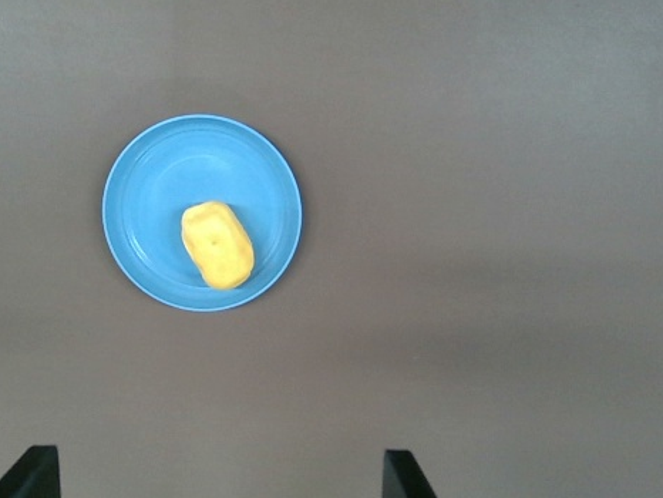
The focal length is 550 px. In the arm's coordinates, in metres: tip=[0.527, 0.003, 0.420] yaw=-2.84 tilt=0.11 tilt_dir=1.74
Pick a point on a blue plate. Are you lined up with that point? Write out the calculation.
Blue plate: at (191, 160)
Spot straight below the gripper: (253, 229)
Gap right in the picture ≈ -0.060 m
Gap up in the picture ≈ 0.072 m
Picture right, in the arm's axes = (cos(yaw), sin(yaw)) = (cos(-2.84), sin(-2.84)) = (-0.955, -0.297)
Picture up, in the arm's axes = (-sin(yaw), cos(yaw)) = (0.297, -0.955)
Move = gap right · picture right + gap up · picture up = -0.060 · (-0.955, -0.297) + 0.072 · (0.297, -0.955) = (0.079, -0.051) m
New position = tip + move = (0.527, 0.003) + (0.079, -0.051) = (0.606, -0.048) m
Length of the move = √(0.079² + (-0.051)²) = 0.094 m
Lined up (within 0.02 m)? 0.094 ≥ 0.02, so no
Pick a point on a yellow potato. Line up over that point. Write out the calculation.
Yellow potato: at (216, 241)
Spot straight below the gripper: (253, 229)
Gap right in the picture ≈ -0.033 m
Gap up in the picture ≈ -0.003 m
Picture right, in the arm's axes = (cos(yaw), sin(yaw)) = (cos(-2.84), sin(-2.84)) = (-0.955, -0.297)
Picture up, in the arm's axes = (-sin(yaw), cos(yaw)) = (0.297, -0.955)
Move = gap right · picture right + gap up · picture up = -0.033 · (-0.955, -0.297) + (-0.003) · (0.297, -0.955) = (0.031, 0.013) m
New position = tip + move = (0.527, 0.003) + (0.031, 0.013) = (0.558, 0.016) m
Length of the move = √(0.031² + 0.013²) = 0.034 m
Lined up already (within 0.02 m)? 0.034 ≥ 0.02, so no
